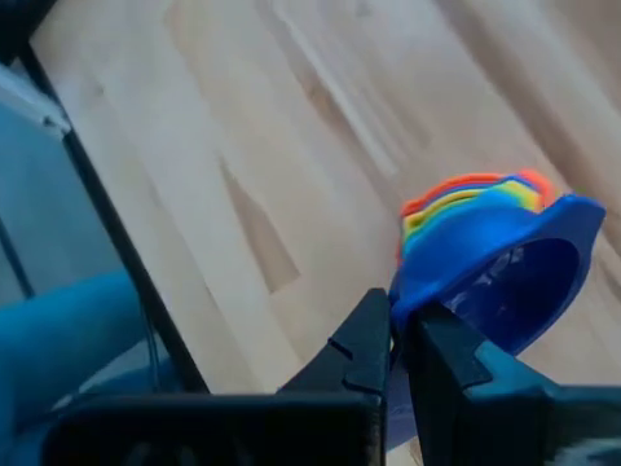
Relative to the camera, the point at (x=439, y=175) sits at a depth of 26.6 cm.
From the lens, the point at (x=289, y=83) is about 31.5 cm away.
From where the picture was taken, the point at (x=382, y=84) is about 28.1 cm away.
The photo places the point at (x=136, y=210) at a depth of 39.8 cm.
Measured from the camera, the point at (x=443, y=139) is 26.4 cm away.
